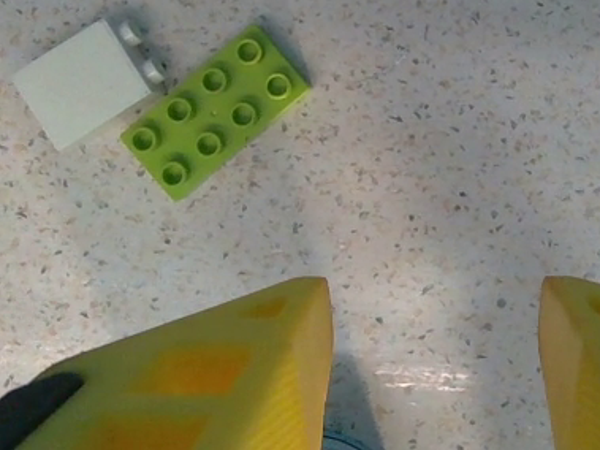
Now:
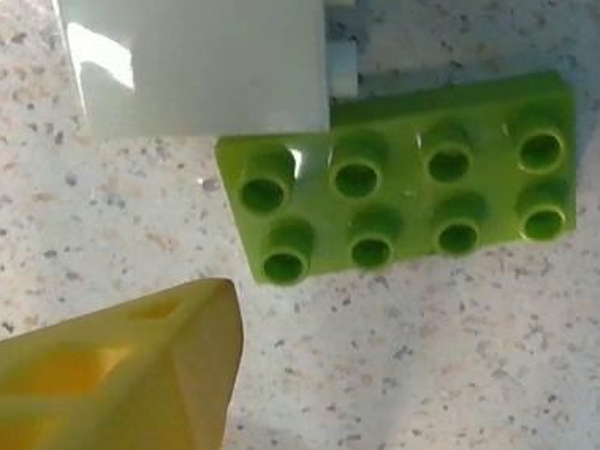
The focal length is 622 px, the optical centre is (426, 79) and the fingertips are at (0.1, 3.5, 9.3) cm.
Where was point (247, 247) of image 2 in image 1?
[155, 175]
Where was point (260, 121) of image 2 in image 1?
[118, 101]
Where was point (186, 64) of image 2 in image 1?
[78, 96]
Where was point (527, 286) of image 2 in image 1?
[333, 146]
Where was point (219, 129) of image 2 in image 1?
[104, 116]
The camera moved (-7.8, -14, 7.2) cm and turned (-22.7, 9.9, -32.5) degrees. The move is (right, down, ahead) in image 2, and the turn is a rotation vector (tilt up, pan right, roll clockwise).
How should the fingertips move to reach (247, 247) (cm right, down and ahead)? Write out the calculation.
Match in image 1: (155, 175)
Lens distortion: small
With the camera's turn undone = (155, 175) rotated by (22.7, -9.9, 32.5) degrees = (58, -293)
Parallax in y = -293 - 247 = -540 px
Pixels from centre = -293 - 79 = -372 px
Depth = (focal length × move down - pixels from centre × move ahead) / parallax = (622 × (-14) - (-372) × 7.2) / (-540) = (-8708 - (-2678.4)) / (-540) = -6029.6 / (-540) = 11.2 cm
Right of the camera = (x - centre x) × depth / focal length = (247 - 426) × 11.2 / 622 = -3.2 cm
Down from the camera = (y - centre y) × depth / focal length = (247 - 79) × 11.2 / 622 = 3.0 cm
Offset = (right, down, depth) - fingertips = (-3.2, 3.0, 11.2) - (0.1, 3.5, 9.3) = (-3.3, -0.5, 1.9) cm
Is that point where the fingertips would close? no
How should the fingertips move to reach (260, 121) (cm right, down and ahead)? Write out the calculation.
Match in image 1: (118, 101)
Lens distortion: small
With the camera's turn undone = (118, 101) rotated by (22.7, -9.9, 32.5) degrees = (46, -413)
Parallax in y = -413 - 121 = -534 px
Pixels from centre = -413 - 79 = -492 px
Depth = (focal length × move down - pixels from centre × move ahead) / parallax = (622 × (-14) - (-492) × 7.2) / (-534) = (-8708 - (-3542.4)) / (-534) = -5165.6 / (-534) = 9.7 cm
Right of the camera = (x - centre x) × depth / focal length = (260 - 426) × 9.7 / 622 = -2.6 cm
Down from the camera = (y - centre y) × depth / focal length = (121 - 79) × 9.7 / 622 = 0.7 cm
Offset = (right, down, depth) - fingertips = (-2.6, 0.7, 9.7) - (0.1, 3.5, 9.3) = (-2.7, -2.8, 0.4) cm
Is that point where the fingertips would close? no
